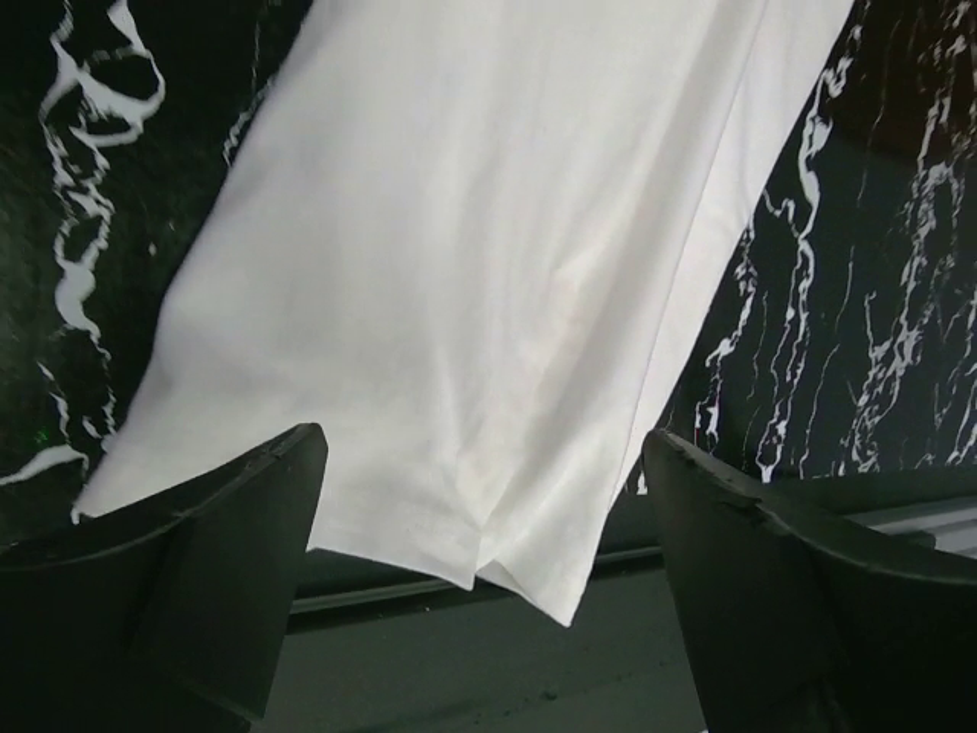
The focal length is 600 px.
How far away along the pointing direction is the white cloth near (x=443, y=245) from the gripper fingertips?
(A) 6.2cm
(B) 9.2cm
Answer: (B) 9.2cm
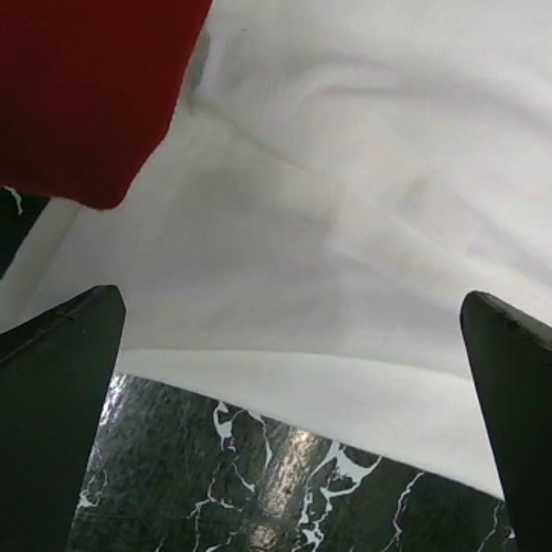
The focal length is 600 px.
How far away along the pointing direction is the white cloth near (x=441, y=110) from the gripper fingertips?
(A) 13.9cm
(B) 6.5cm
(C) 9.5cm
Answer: (C) 9.5cm
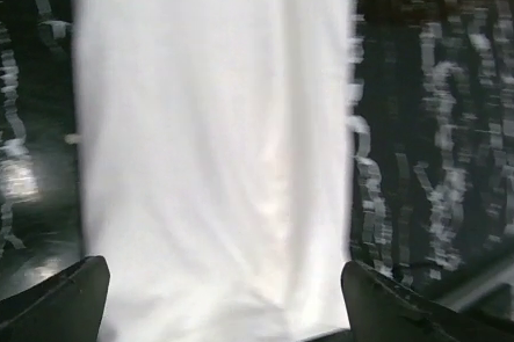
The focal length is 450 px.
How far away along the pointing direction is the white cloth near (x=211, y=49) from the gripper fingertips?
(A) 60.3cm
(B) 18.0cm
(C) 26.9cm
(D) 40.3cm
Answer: (B) 18.0cm
